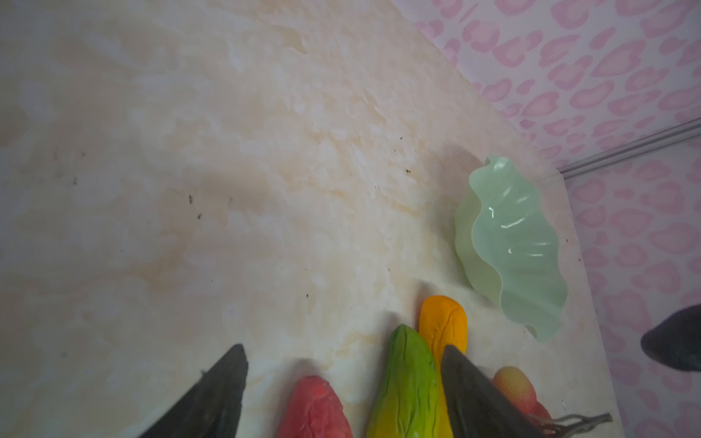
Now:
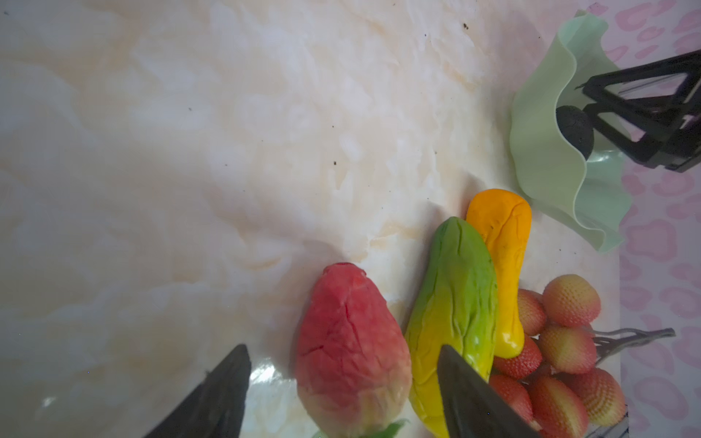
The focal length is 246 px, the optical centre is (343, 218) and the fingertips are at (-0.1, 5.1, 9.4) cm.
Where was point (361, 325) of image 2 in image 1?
[318, 430]
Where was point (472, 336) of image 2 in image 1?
[413, 432]
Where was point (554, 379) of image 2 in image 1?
out of view
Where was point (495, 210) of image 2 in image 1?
[437, 315]
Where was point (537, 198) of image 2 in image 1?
[481, 293]
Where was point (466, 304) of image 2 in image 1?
[408, 404]
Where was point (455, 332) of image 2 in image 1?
[399, 429]
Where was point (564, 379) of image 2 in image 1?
out of view
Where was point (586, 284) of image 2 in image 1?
[522, 375]
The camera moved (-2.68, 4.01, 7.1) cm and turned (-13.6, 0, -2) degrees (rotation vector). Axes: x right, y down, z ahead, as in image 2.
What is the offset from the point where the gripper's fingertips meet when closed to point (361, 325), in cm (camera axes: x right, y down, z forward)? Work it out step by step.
Same point in image 1: (318, 430)
Lens distortion: small
Corrected for the turn = (318, 430) rotated by (13.6, 0, 2) degrees = (316, 343)
Disparity in x = 316 - 361 = -45 px
Pixels from centre = 316 - 343 = -27 px
Depth = (focal length * move right - pixels from centre * move ahead) / disparity = (246 * (-2.68) - (-27) * 7.1) / (-45) = (-659.28 - (-191.7)) / (-45) = -467.58 / (-45) = 10.4 cm
Right of the camera ≈ 0.8 cm
Down from the camera ≈ 4.3 cm
From the fingertips = (right, down, depth) - fingertips = (0.8, 4.3, 10.4) - (-0.1, 5.1, 9.4) = (0.9, -0.8, 1.0) cm
Would closing now pinch that exact spot? maybe
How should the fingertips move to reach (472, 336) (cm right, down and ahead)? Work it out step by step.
Same point in image 1: (413, 432)
Lens distortion: small
Corrected for the turn = (413, 432) rotated by (13.6, 0, 2) degrees = (397, 347)
Disparity in x = 397 - 472 = -75 px
Pixels from centre = 397 - 343 = 54 px
Depth = (focal length * move right - pixels from centre * move ahead) / disparity = (246 * (-2.68) - 54 * 7.1) / (-75) = (-659.28 - 383.4) / (-75) = -1042.68 / (-75) = 13.9 cm
Right of the camera ≈ 7.4 cm
Down from the camera ≈ 6.3 cm
From the fingertips = (right, down, depth) - fingertips = (7.4, 6.3, 13.9) - (-0.1, 5.1, 9.4) = (7.5, 1.2, 4.5) cm
Would closing now pinch that exact spot? no
